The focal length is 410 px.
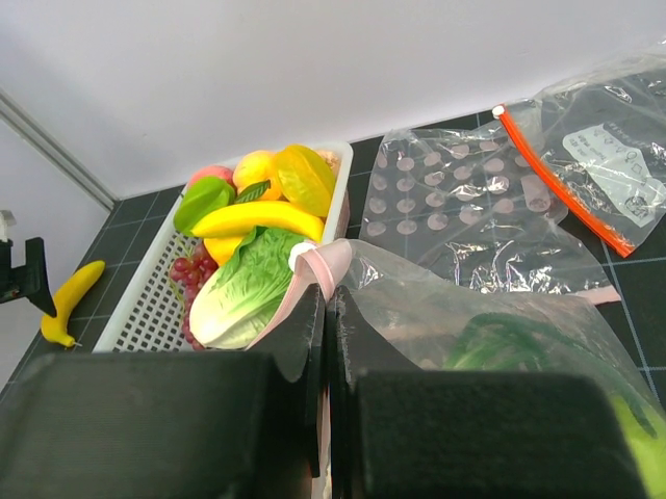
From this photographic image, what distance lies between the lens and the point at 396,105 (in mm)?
655

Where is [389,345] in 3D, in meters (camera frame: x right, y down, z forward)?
(0.012, 0.021, 0.090)

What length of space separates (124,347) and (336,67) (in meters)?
0.487

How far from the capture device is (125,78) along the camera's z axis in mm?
677

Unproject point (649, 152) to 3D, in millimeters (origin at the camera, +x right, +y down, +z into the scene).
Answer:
(338, -104, 432)

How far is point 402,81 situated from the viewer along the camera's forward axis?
24.49 inches

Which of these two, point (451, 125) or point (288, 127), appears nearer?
point (451, 125)

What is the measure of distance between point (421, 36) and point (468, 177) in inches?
8.31

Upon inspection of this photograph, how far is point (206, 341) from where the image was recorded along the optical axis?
0.465 metres

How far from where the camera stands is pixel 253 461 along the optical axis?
1.25 inches

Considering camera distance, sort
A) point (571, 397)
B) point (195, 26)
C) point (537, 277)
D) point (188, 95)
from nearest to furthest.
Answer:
point (571, 397)
point (537, 277)
point (195, 26)
point (188, 95)

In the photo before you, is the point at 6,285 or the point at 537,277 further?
the point at 6,285

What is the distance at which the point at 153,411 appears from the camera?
0.103 feet

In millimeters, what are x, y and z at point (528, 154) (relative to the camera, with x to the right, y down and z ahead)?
(231, -113, 483)

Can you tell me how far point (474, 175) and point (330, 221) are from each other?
22.5 cm

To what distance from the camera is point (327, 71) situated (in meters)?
0.623

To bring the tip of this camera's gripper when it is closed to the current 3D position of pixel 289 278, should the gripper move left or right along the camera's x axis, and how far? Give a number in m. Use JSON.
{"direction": "left", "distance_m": 0.047}

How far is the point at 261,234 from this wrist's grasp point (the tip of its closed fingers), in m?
0.326

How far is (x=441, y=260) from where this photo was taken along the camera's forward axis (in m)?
0.477

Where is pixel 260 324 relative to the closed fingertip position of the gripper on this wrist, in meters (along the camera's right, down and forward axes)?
(-0.083, 0.070, 0.322)

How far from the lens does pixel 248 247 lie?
0.461m

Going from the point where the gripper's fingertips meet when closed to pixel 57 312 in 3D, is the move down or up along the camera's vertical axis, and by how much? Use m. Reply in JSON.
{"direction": "down", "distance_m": 0.079}

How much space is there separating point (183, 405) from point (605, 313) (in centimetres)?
43.7

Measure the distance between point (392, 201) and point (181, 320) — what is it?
32.6cm

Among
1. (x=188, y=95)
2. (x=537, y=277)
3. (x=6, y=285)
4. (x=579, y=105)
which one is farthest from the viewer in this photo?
(x=188, y=95)

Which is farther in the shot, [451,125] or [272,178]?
[451,125]

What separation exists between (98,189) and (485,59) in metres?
0.803
